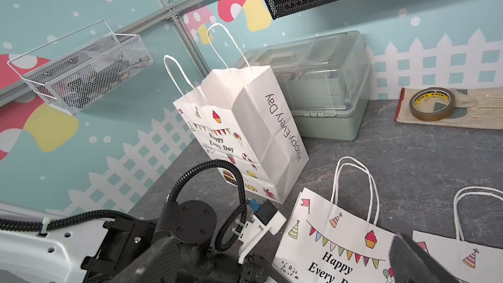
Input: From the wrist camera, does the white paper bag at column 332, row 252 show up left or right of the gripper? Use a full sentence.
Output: In the photo, the white paper bag at column 332, row 252 is found to the right of the gripper.
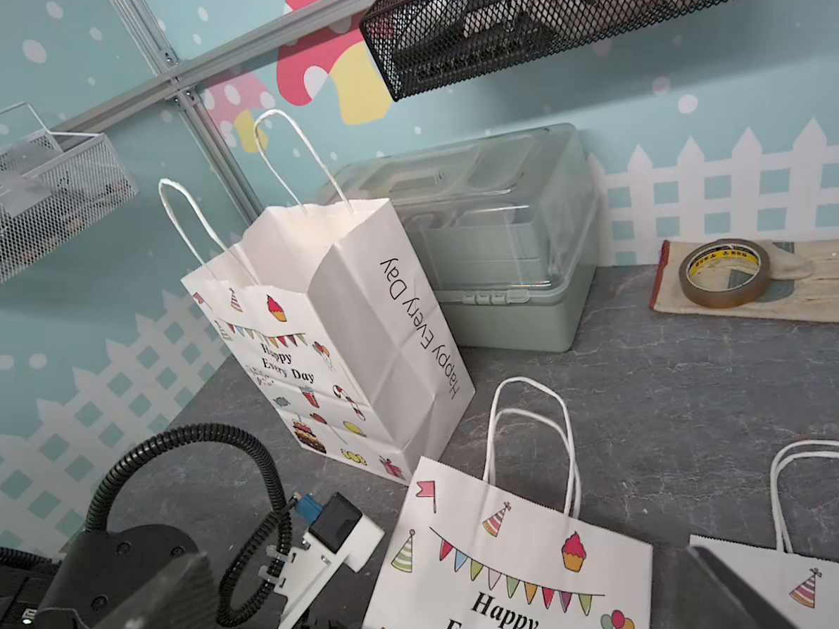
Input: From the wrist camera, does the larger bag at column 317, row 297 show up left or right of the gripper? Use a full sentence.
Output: In the photo, the larger bag at column 317, row 297 is found to the left of the gripper.
